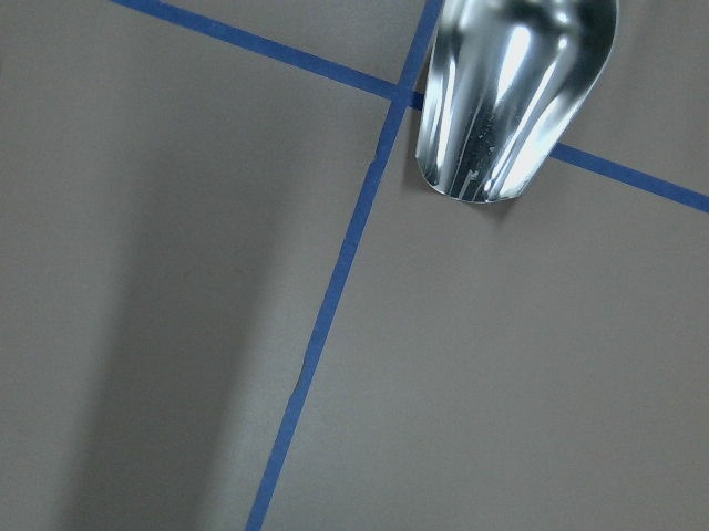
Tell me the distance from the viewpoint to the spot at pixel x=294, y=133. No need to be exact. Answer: 322 millimetres
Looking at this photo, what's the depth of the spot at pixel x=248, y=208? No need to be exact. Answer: 326 millimetres
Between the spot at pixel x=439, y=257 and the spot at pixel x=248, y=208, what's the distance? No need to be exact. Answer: 127 millimetres
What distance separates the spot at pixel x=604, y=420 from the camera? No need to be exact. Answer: 350 millimetres
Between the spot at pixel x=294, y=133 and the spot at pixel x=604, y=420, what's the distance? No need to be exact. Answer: 284 millimetres
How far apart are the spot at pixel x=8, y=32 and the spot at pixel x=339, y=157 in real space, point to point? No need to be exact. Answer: 215 millimetres
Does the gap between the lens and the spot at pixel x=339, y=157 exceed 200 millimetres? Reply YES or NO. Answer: YES
